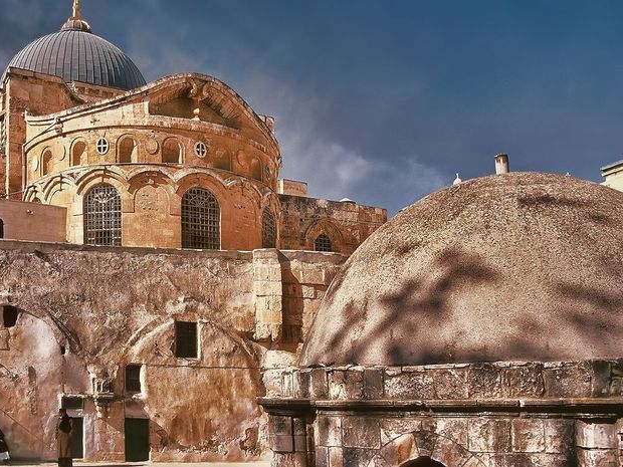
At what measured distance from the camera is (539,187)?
8560 mm

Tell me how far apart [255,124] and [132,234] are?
570cm

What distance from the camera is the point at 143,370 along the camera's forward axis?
64.3 ft

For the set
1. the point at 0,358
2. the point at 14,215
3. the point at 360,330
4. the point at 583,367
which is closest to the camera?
the point at 583,367

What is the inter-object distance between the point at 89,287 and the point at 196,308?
2476 millimetres

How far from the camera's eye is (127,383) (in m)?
19.5

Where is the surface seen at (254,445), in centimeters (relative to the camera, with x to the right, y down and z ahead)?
(-131, 490, 2032)

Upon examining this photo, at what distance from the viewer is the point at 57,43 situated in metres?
35.4

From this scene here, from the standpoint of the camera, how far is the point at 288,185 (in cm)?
3779

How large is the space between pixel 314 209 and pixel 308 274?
10298 mm

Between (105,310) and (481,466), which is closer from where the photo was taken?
(481,466)

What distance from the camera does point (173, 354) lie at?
19.9m

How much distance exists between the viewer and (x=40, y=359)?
18.7 metres

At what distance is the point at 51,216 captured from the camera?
23.6m

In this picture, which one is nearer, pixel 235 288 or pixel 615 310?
pixel 615 310

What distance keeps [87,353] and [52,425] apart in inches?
66.0

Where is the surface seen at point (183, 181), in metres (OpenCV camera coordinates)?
(-3.68, -1.50, 25.24)

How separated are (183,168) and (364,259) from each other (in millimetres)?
17070

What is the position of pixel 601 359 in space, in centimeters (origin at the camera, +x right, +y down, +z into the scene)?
(218, 94, 659)

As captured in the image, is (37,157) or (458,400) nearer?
(458,400)

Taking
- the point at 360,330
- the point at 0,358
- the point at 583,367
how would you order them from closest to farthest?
the point at 583,367 → the point at 360,330 → the point at 0,358

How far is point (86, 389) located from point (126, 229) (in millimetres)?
6561

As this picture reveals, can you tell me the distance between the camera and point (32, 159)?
26.8 meters
